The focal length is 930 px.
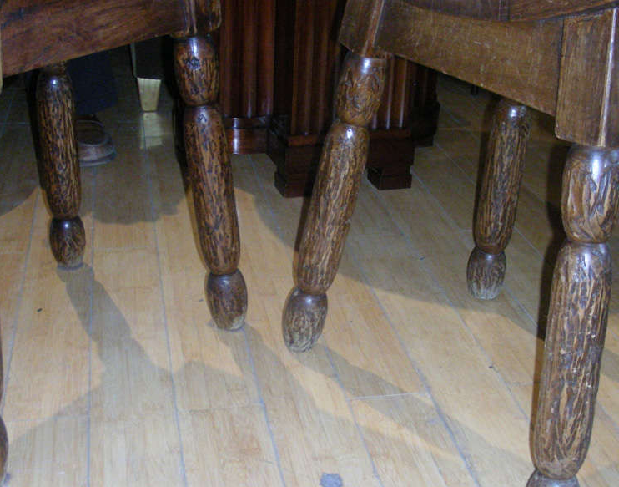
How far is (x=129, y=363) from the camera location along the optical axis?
1207 millimetres

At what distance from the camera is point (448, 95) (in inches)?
98.4

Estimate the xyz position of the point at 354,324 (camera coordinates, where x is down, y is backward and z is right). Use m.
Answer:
(0.11, -1.32, 0.06)

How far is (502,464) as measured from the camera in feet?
3.46

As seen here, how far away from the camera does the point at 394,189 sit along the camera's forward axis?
1832 mm

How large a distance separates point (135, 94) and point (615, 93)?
1.86m

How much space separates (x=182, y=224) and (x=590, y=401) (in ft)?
3.04

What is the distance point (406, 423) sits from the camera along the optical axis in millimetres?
1116

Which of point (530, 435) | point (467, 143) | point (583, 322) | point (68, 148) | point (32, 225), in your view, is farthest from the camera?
point (467, 143)

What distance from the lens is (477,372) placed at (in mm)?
1225

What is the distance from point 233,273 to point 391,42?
0.39 m

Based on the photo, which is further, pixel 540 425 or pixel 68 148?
pixel 68 148

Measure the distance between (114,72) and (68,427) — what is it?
1796 millimetres

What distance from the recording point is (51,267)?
145 centimetres

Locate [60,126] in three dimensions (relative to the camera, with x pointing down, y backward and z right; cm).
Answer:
(-16, -128, -34)

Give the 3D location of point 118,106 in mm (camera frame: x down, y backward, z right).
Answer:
(-343, -2334, -478)

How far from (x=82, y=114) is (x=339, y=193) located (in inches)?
40.6

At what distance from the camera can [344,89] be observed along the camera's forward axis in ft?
3.54

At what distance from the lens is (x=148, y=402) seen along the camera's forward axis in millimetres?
1132

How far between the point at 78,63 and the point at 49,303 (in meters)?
0.72

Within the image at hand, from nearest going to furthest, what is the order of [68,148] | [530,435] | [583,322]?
1. [583,322]
2. [530,435]
3. [68,148]

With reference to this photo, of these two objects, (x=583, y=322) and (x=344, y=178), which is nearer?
(x=583, y=322)

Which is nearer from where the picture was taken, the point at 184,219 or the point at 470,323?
the point at 470,323
